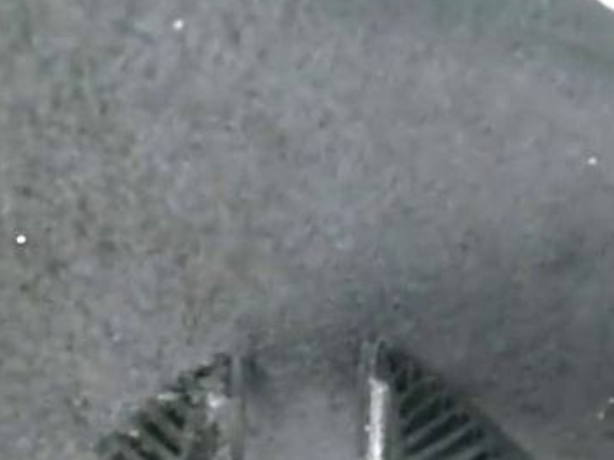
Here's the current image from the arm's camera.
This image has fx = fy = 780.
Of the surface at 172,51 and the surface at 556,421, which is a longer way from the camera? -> the surface at 556,421
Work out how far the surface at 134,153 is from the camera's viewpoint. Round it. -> 11 cm
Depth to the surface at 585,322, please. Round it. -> 12 cm
